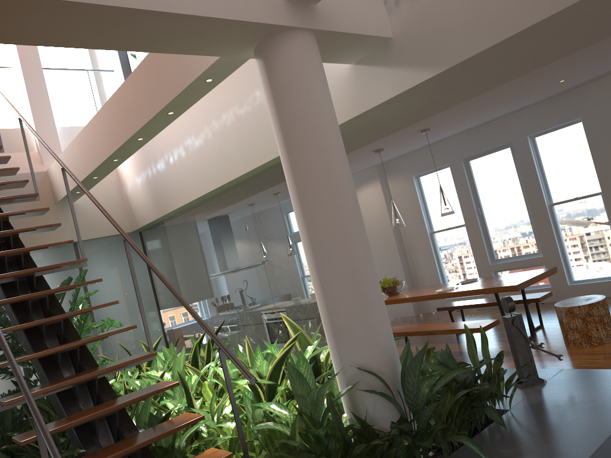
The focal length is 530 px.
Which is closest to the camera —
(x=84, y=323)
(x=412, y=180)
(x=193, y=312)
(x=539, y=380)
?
(x=193, y=312)

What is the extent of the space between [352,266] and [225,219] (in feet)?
8.58

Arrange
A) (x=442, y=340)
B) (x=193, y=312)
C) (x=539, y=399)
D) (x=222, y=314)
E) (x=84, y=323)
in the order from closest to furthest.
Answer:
(x=193, y=312), (x=539, y=399), (x=84, y=323), (x=222, y=314), (x=442, y=340)

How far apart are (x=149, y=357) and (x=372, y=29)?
2.18 meters

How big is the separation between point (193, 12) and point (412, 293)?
510 centimetres

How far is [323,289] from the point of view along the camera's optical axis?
2548 mm

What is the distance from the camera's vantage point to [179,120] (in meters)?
4.98

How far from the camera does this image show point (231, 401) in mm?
2413

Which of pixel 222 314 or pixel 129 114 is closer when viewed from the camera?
pixel 129 114

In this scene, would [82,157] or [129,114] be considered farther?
[82,157]

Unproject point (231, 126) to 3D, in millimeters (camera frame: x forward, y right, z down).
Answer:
(4351, -606, -841)

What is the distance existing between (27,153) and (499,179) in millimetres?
6222

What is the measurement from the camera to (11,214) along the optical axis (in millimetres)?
3914

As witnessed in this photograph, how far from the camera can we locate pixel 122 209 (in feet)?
20.6

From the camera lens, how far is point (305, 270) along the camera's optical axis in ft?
13.7

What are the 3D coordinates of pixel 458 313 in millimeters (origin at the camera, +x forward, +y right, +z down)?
(8344, 2413, 1341)

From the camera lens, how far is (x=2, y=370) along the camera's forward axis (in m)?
4.08

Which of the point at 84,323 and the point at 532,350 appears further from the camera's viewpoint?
the point at 532,350

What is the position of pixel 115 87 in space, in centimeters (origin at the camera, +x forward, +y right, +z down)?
(788, -283, -210)

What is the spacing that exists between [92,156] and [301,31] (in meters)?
2.87

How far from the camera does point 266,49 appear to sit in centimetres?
259

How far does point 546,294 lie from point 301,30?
15.7 ft

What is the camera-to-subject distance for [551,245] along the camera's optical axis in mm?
7322
